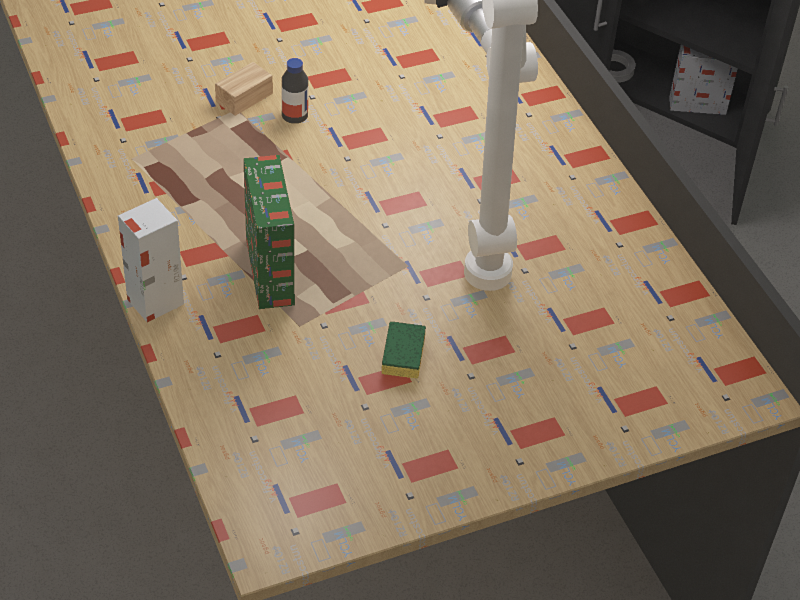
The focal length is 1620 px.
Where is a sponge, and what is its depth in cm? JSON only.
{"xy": [403, 349], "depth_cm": 266.5}
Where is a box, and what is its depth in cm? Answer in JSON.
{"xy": [269, 231], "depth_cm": 261.8}
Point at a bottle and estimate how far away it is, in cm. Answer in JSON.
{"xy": [294, 92], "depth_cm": 302.3}
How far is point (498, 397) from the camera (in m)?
2.642
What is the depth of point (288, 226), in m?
2.618
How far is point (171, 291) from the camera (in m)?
2.707
